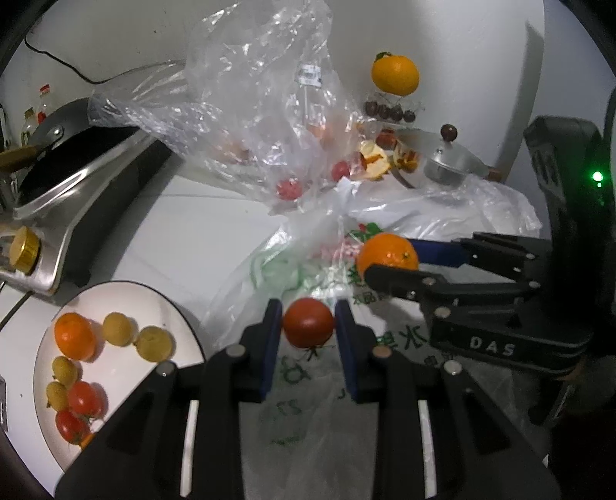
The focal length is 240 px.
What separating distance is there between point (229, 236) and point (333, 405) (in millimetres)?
183

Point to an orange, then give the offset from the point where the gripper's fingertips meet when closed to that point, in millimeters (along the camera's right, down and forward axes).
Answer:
[394,73], offset (163, -357, 193)

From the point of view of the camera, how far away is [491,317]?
7.4 cm

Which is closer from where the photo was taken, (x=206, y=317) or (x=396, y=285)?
(x=396, y=285)

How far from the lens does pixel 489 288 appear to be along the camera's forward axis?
8.8cm

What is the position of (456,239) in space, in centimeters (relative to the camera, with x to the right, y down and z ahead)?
(11.3, -0.6, 15.2)

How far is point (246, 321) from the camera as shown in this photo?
0.476 ft

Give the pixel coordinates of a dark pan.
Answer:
(76, 162)

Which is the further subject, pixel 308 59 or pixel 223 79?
pixel 308 59

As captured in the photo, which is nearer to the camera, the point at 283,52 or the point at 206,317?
the point at 206,317

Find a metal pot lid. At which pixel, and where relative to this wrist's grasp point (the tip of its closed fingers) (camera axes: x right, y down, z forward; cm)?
(450, 162), offset (20.4, -15.7, 14.2)

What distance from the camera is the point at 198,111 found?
0.259 meters

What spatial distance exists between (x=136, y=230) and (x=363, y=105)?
1.478 ft

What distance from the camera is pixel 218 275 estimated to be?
0.647 feet

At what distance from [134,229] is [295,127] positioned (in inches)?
8.72

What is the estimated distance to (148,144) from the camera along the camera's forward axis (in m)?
0.228

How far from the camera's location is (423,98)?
18.48 inches

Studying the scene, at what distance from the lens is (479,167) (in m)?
0.286

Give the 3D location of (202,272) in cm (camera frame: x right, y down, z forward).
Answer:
(-9.4, 2.1, 19.8)

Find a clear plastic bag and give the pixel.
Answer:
(261, 115)

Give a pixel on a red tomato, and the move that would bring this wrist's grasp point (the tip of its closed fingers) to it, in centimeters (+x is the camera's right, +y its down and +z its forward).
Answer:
[308,325], offset (0.1, 0.3, -1.9)

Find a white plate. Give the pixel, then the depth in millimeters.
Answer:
(126, 369), 118 millimeters
